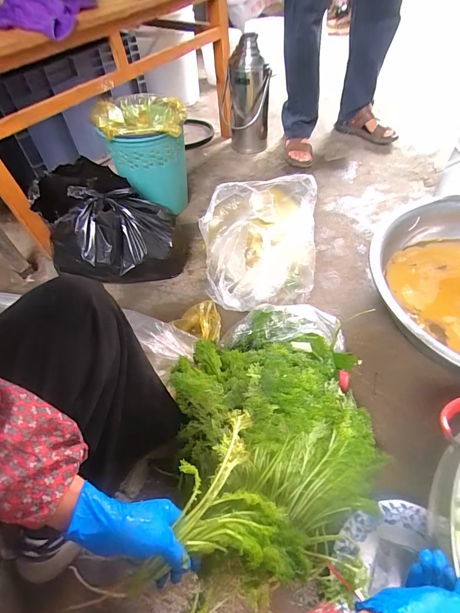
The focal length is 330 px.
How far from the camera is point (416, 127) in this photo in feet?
4.093

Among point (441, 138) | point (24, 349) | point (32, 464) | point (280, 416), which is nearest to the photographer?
point (32, 464)

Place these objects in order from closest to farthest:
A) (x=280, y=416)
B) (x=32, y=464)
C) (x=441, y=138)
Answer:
(x=32, y=464) < (x=280, y=416) < (x=441, y=138)

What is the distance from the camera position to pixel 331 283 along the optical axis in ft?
3.039

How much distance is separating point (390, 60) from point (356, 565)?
4.624ft

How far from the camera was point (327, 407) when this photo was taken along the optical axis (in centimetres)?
57.5

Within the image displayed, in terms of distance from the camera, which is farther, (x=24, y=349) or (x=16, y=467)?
(x=24, y=349)

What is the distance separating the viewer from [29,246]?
1.082 meters

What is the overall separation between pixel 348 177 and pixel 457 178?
342 mm

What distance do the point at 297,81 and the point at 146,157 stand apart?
0.592 meters

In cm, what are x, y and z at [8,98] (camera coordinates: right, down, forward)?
(-69.2, -65.1, 104.2)

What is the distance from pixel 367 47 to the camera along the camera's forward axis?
107.3 centimetres

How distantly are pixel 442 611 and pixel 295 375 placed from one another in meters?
0.323

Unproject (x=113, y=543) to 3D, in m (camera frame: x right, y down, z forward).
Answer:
(-0.125, 0.255, 0.359)

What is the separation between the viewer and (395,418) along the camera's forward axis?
2.290 feet

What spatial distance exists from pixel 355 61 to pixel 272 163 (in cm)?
41.1

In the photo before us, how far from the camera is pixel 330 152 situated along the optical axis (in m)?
1.256

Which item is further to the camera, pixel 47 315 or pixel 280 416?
pixel 280 416

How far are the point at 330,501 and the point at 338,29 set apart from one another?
238.7cm

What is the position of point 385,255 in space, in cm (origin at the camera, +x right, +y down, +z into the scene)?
(40.8, -13.4, 87.3)

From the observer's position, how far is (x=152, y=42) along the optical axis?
1.335m

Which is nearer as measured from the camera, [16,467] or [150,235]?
[16,467]

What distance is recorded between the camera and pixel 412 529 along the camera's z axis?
1.846ft
